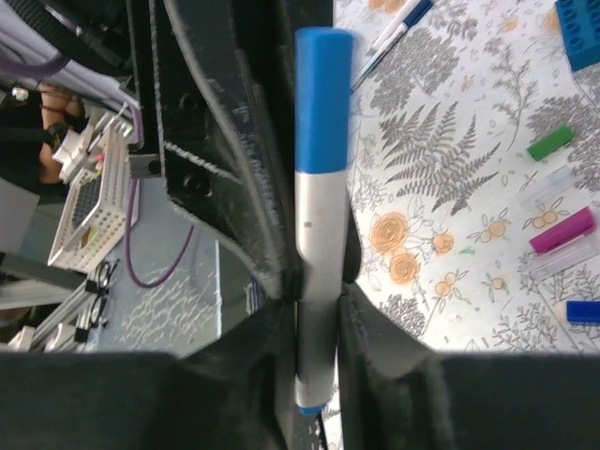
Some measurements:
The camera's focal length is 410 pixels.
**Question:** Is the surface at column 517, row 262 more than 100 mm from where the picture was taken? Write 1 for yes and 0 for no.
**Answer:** 1

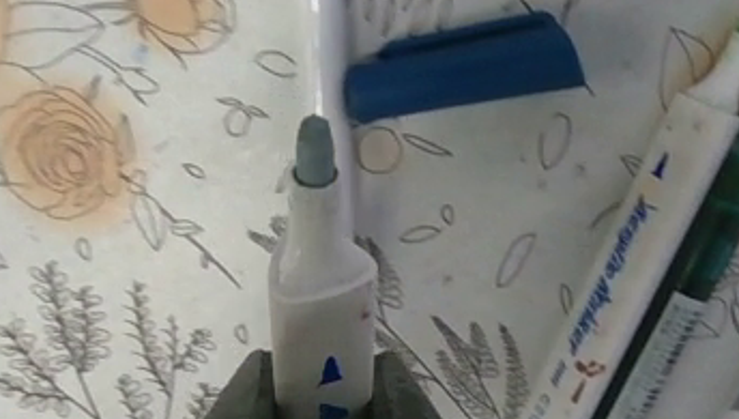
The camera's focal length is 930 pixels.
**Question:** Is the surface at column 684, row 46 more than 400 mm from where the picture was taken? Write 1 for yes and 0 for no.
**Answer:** 0

